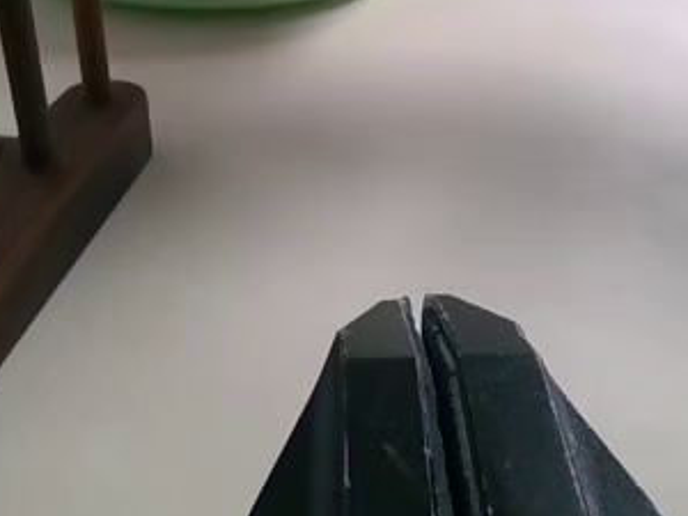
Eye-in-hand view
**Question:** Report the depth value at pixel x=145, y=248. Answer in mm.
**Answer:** about 228 mm

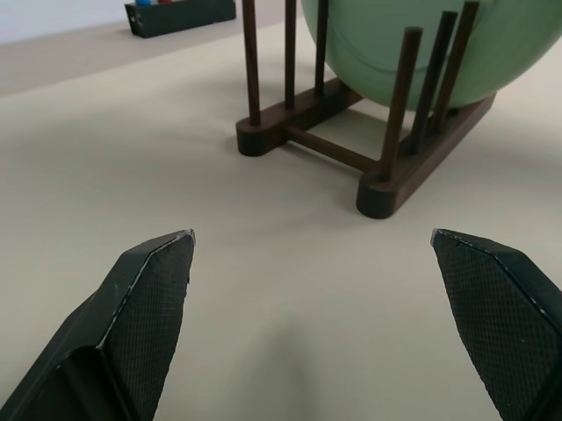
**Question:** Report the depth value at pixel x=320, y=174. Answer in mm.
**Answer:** about 233 mm

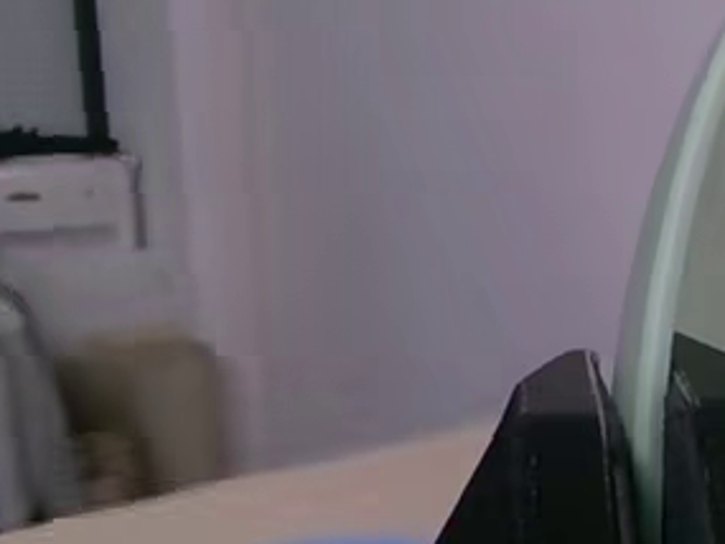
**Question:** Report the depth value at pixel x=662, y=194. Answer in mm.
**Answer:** about 82 mm

